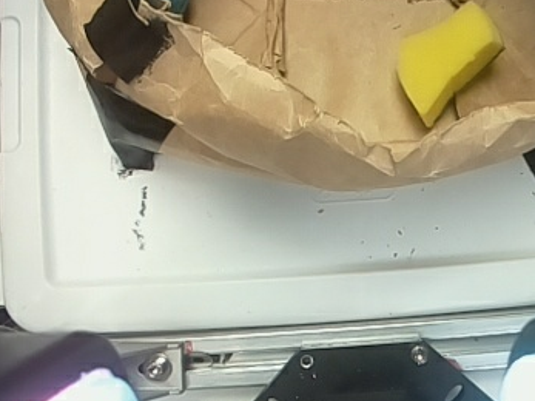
Prompt: Edge to edge, how wide is the yellow sponge at pixel (x=446, y=54)? Give it in millimeters. Answer in JSON.
Response: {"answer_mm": 36}

Prompt: Let me know the length of the yellow sponge at pixel (x=446, y=54). Give it in millimeters. Answer in JSON.
Response: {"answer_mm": 56}

